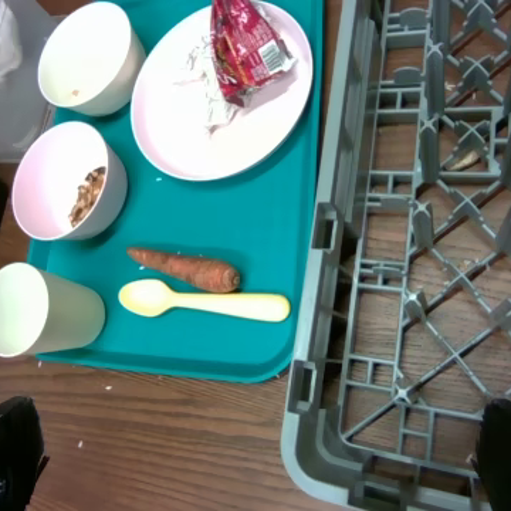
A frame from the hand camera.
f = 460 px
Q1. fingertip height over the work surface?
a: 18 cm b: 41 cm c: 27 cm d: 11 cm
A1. c

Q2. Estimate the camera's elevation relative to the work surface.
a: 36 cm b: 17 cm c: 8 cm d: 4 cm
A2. a

